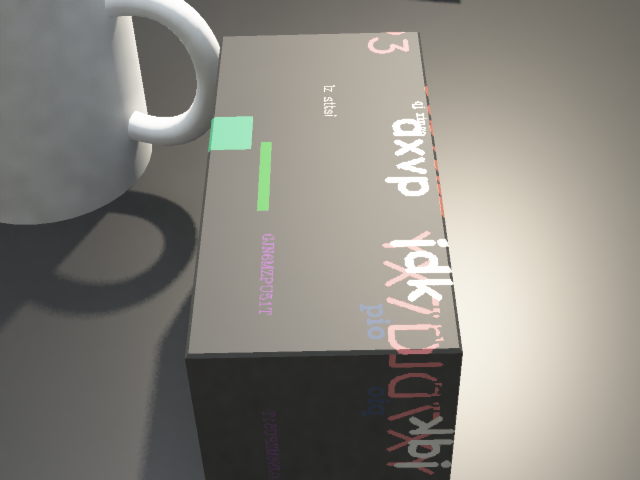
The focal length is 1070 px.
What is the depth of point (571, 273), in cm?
35.2
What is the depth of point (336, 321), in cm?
24.1
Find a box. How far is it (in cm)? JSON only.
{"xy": [323, 267], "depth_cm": 25.3}
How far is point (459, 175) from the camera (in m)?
0.39
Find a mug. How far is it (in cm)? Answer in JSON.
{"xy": [86, 102], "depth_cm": 35.2}
